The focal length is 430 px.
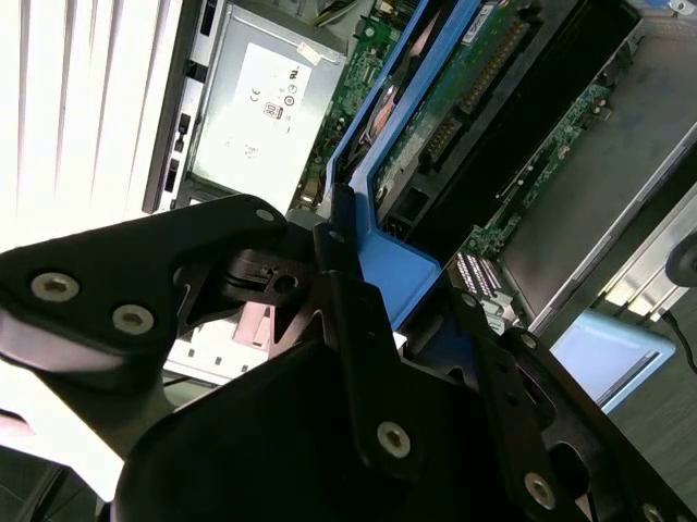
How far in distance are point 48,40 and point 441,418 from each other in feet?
1.689

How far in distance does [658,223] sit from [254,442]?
0.356 m

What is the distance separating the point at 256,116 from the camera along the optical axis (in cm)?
29.5

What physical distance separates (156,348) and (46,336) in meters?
0.015

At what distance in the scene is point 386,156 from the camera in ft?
0.522

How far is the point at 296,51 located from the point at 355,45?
0.151 m

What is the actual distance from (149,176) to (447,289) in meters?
0.252

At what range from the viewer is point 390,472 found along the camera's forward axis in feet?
0.198

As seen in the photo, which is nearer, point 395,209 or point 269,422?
point 269,422

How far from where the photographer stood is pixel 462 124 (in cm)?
12.2

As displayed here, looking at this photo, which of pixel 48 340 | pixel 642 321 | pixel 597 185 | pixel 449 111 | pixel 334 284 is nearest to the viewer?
pixel 48 340

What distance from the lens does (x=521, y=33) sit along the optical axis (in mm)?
112

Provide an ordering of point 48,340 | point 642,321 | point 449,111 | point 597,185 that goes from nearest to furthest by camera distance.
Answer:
point 48,340, point 449,111, point 597,185, point 642,321

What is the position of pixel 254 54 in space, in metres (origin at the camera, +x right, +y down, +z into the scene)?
(-0.060, -0.130, 0.274)

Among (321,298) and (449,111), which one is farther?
(449,111)

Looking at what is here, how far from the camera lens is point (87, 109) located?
0.447 m

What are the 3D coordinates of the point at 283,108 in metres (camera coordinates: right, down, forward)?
(-0.043, -0.102, 0.292)

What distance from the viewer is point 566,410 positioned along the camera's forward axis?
10.2cm

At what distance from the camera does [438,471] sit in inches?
2.79

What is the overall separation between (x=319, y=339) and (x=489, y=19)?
0.350ft

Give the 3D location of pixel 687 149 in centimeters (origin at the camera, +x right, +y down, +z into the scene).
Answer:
(23.4, -7.5, 29.3)

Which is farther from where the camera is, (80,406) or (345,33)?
(345,33)

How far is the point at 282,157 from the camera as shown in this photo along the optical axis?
310mm
